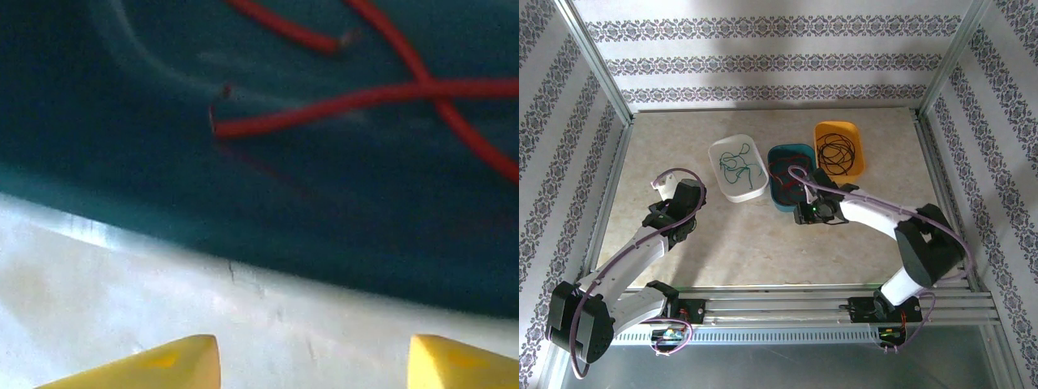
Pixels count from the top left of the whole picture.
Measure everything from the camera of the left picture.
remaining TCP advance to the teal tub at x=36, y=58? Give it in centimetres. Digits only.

4.2

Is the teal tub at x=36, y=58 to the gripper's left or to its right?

left

